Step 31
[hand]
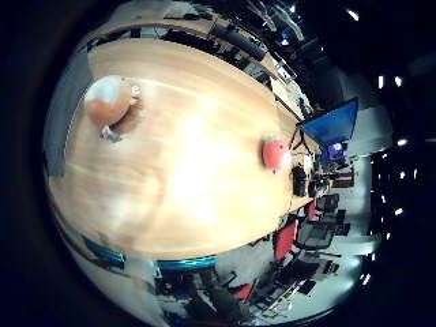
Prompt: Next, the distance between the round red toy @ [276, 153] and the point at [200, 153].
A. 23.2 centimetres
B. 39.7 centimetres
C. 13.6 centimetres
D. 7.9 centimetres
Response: A.

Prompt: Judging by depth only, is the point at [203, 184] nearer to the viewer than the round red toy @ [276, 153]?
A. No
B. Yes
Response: B.

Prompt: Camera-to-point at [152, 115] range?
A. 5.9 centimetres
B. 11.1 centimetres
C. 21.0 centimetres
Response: C.

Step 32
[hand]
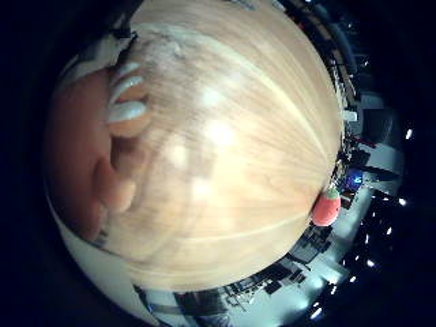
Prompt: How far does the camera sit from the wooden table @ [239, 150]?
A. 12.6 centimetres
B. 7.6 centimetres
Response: B.

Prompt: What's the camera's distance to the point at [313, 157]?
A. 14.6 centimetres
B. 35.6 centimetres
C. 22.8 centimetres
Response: A.

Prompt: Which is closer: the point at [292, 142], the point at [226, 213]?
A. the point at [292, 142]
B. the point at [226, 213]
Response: B.

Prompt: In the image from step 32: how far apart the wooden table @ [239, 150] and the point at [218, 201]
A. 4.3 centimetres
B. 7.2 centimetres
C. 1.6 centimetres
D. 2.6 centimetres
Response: A.

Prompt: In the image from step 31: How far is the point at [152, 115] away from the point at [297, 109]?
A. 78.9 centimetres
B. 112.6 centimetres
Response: B.

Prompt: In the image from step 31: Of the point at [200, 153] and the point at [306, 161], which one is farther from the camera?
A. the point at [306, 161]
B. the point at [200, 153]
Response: A.

